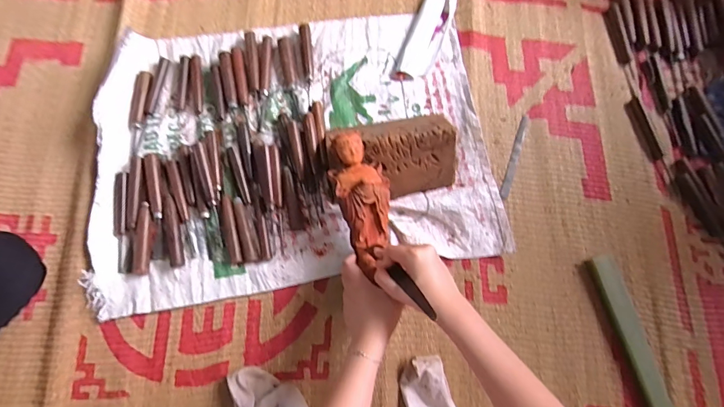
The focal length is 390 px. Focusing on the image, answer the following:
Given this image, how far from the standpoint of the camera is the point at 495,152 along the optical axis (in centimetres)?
68.1

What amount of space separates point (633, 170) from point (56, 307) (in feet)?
3.194

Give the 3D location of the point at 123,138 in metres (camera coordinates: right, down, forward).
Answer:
(-0.404, -0.111, 0.657)

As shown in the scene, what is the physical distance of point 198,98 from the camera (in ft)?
2.271

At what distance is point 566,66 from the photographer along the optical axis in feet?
2.361

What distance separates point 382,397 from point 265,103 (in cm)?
52.3

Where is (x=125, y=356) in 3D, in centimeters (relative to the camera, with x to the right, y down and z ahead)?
(-36.2, 23.6, 59.6)

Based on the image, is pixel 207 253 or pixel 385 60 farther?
pixel 385 60

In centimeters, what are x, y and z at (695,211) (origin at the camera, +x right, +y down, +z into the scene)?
(56.0, 1.3, 65.2)

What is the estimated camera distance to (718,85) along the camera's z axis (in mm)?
699

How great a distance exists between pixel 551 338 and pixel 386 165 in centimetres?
38.0

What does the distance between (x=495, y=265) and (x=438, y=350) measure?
166 millimetres

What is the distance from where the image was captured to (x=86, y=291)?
0.598m

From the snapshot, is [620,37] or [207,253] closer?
[207,253]

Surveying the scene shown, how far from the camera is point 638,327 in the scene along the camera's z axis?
619 millimetres

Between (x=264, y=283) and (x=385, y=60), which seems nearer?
(x=264, y=283)

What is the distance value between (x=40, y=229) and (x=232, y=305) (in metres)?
0.348

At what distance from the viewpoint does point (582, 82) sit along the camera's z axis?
71.4 centimetres

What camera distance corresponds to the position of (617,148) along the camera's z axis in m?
0.687

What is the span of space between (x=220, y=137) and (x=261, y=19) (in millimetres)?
247

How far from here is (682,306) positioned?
0.632 meters
